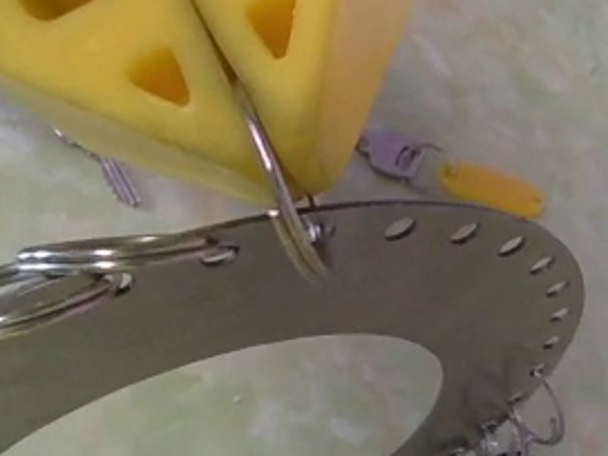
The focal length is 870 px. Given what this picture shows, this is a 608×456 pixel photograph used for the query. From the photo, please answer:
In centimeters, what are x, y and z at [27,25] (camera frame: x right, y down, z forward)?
(-2.6, -1.9, 8.5)

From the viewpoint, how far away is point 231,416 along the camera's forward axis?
0.292 metres

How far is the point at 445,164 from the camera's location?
0.375m

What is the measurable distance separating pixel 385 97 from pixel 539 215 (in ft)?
0.287

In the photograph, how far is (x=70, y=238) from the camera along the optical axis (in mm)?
321

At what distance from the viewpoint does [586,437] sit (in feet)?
1.026

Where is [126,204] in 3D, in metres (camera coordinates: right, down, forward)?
(-0.066, -0.009, 0.333)

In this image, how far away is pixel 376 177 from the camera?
36.6 cm

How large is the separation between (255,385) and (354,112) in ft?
0.716

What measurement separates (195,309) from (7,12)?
0.038 meters

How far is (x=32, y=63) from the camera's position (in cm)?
8.5

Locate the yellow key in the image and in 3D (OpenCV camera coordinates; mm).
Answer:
[492, 186], at (82, -18, 371)

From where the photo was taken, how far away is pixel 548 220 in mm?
371

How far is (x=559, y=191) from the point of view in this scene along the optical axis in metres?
0.382

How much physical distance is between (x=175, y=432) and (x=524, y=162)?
0.199 metres

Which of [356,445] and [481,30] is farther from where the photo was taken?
[481,30]

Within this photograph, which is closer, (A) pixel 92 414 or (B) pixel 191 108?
(B) pixel 191 108

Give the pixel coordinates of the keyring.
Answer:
[213, 327]
